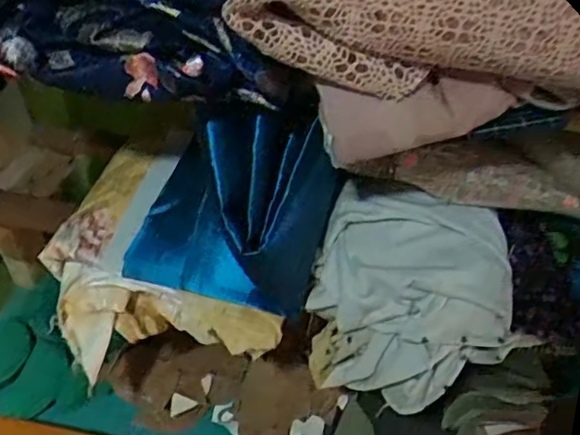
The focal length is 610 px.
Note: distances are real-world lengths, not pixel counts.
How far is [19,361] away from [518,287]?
2.124ft

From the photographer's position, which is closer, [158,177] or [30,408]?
[158,177]

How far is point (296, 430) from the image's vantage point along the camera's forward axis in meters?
0.77

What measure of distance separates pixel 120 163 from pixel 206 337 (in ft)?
0.73

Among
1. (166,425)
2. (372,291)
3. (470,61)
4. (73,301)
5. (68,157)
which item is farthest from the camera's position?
(68,157)

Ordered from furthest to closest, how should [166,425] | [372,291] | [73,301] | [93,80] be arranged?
1. [166,425]
2. [73,301]
3. [372,291]
4. [93,80]

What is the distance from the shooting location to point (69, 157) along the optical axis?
86.3 cm

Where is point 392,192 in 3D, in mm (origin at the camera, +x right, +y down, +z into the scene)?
(96, -24, 566)

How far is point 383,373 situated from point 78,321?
12.08 inches

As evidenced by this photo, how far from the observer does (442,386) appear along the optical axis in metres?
0.58

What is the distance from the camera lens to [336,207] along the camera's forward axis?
57.3 centimetres

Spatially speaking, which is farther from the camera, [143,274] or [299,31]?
[143,274]

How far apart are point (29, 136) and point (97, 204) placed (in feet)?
0.87

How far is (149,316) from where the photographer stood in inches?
24.90

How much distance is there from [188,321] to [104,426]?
0.932 feet

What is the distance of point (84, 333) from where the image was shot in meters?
0.62

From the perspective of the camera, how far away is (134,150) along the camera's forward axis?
2.238 ft

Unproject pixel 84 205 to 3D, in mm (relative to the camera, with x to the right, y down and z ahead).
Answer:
(-214, -12, 633)

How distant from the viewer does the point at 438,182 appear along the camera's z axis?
0.56 metres

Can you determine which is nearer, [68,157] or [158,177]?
[158,177]

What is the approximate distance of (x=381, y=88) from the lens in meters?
0.42

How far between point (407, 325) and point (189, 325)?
21.0 centimetres

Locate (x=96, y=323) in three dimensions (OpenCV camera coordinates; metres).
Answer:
(-0.196, 0.107, 0.615)
